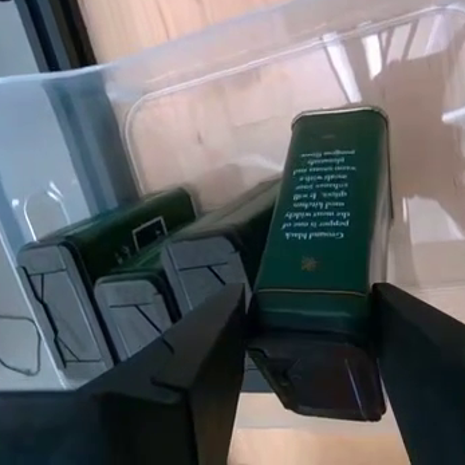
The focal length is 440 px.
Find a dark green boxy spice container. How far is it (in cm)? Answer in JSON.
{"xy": [327, 241], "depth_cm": 10.5}
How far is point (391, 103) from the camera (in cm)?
18.2
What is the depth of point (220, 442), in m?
0.07
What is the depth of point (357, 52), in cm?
18.0
